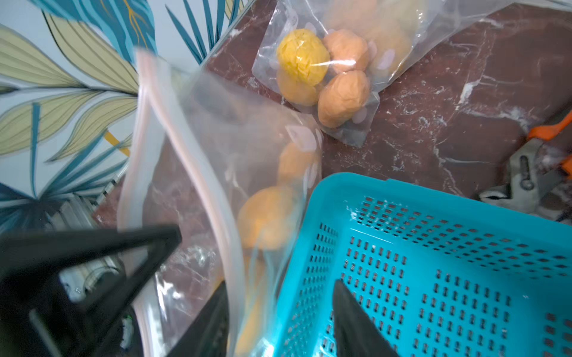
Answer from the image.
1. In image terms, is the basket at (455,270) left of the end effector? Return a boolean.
false
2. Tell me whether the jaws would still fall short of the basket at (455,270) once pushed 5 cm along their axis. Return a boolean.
true
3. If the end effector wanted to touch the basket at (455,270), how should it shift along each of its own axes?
20.1 cm to the right, 10.7 cm down and 10.1 cm forward
